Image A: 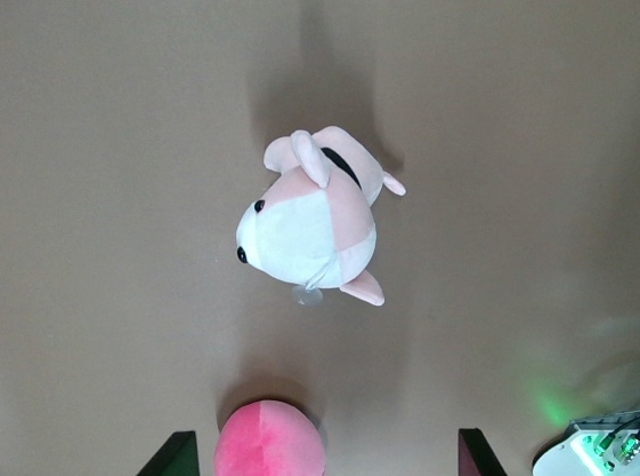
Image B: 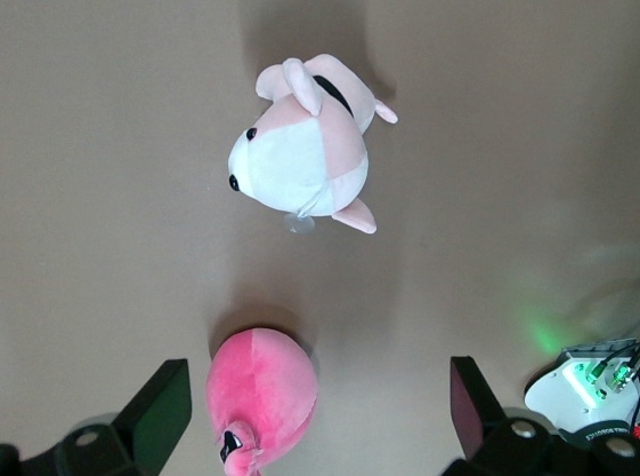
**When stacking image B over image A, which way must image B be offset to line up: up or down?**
down

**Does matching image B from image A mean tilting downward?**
yes

